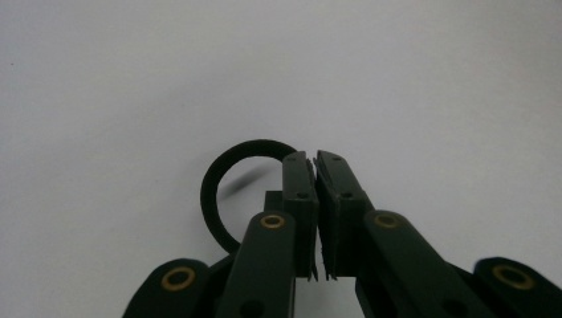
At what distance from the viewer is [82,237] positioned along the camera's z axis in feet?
0.395

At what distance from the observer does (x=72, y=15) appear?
0.173 metres

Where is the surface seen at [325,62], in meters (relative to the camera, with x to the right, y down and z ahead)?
(0.025, -0.055, 0.163)

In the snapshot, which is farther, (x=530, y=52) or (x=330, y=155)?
(x=530, y=52)

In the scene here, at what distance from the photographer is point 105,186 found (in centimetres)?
13.0

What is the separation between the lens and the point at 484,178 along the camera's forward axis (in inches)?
5.42

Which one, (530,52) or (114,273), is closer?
(114,273)

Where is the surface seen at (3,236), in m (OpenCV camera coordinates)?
(-0.116, 0.032, 0.120)

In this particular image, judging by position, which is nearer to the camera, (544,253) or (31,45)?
(544,253)

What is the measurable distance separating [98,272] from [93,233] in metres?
0.016

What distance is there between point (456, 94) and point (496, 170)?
45 mm

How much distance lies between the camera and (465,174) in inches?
5.44

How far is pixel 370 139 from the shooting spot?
0.472 ft

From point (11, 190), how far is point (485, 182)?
0.719ft

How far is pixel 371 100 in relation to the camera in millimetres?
154

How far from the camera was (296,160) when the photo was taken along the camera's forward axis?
0.094m

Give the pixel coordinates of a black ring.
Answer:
[214, 192]

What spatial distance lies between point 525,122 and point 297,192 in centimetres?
14.8
